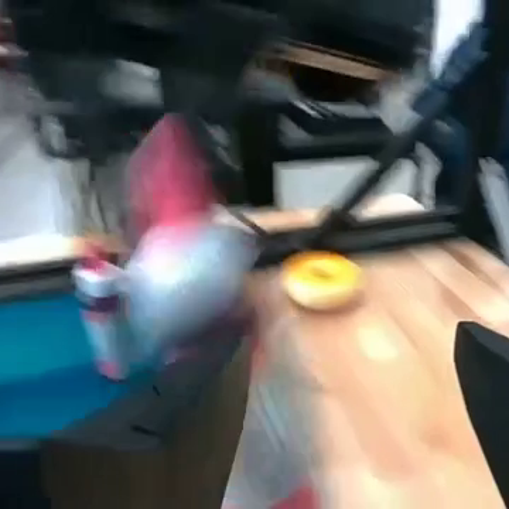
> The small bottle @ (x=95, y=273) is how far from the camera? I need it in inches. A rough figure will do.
14
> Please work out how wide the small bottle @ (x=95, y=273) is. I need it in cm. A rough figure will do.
3
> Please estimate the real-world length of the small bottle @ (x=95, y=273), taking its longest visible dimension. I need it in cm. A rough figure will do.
11
